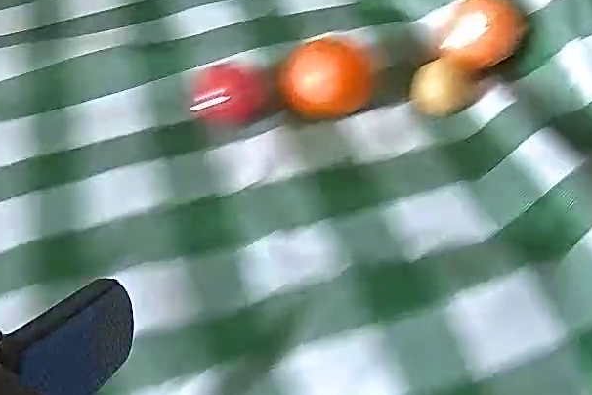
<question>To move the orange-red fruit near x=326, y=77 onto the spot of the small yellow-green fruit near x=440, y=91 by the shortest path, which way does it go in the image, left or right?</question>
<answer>right</answer>
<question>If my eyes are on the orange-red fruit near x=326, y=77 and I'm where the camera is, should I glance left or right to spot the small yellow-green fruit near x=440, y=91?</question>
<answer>right</answer>
